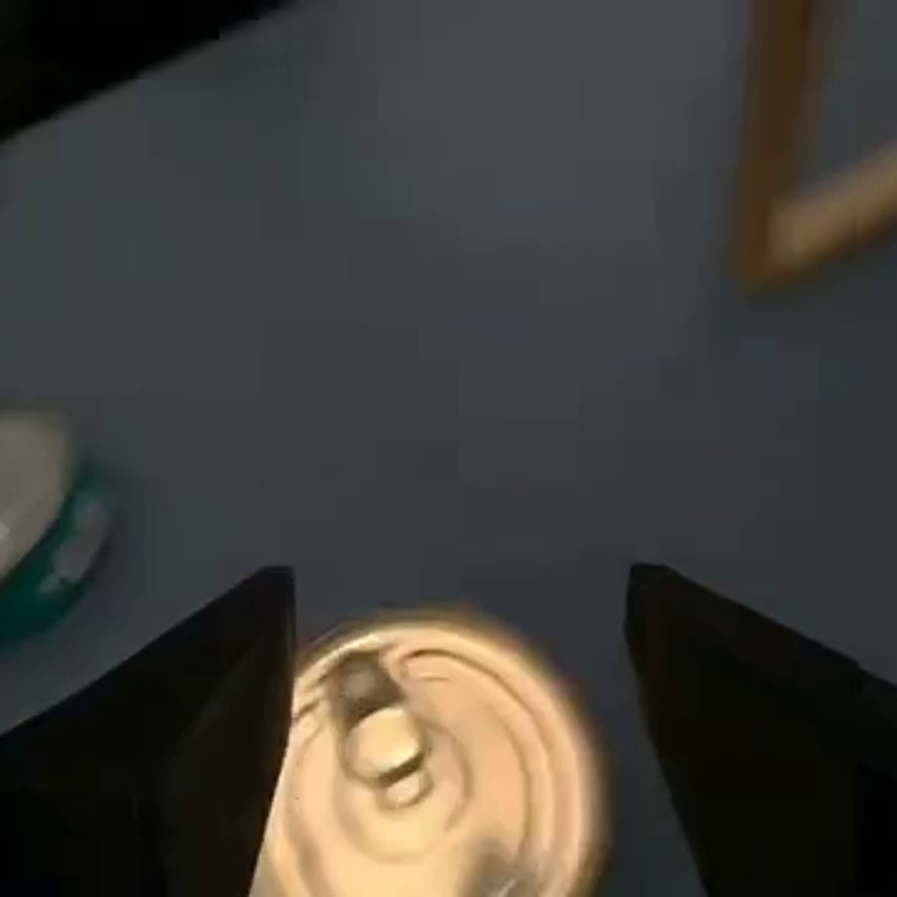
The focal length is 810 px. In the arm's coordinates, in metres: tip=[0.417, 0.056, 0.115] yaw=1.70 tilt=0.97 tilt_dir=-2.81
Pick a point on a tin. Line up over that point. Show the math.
Tin: pixel (417, 763)
Spot straight below the gripper: (538, 741)
Offset right in the image ≈ -0.027 m
Offset up in the image ≈ -0.004 m
Image right, in the arm's axes = (cos(yaw), sin(yaw)) = (cos(1.70), sin(1.70)) = (-0.129, 0.992)
Image up, in the arm's axes = (-sin(yaw), cos(yaw)) = (-0.992, -0.129)
Move = offset right × image right + offset up × image up = -0.027 × (-0.129, 0.992) + (-0.004) × (-0.992, -0.129) = (0.007, -0.026) m
New position = tip + move = (0.417, 0.056) + (0.007, -0.026) = (0.424, 0.030) m
Distance to move = √(0.007² + (-0.026)²) = 0.027 m
Lined up already (within 0.02 m)? 0.027 ≥ 0.02, so no
